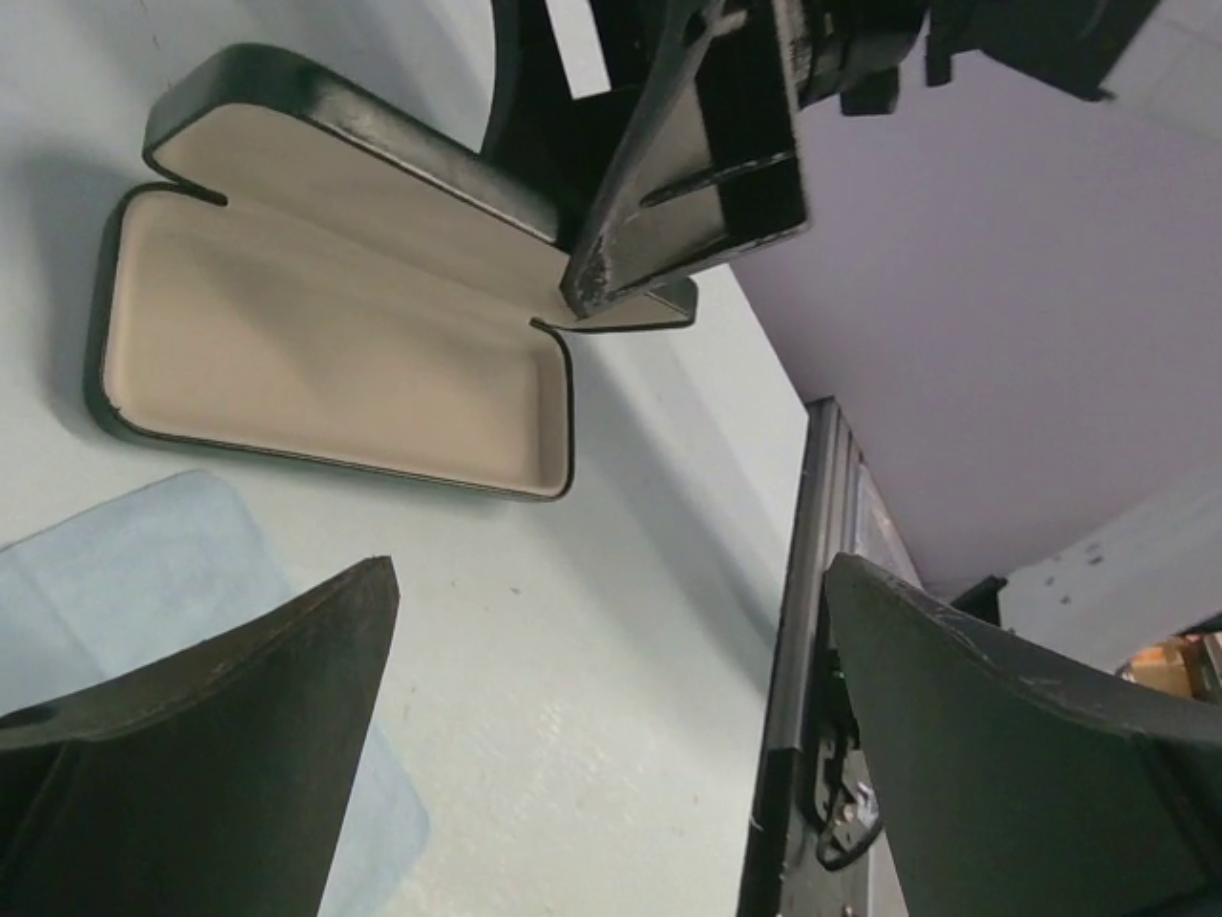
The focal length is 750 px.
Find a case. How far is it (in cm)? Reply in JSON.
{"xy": [333, 295], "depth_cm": 25.5}
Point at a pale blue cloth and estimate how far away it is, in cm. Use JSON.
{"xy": [163, 568], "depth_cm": 18.8}
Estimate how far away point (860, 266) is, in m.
0.64
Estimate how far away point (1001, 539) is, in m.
0.79
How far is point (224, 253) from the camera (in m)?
0.22
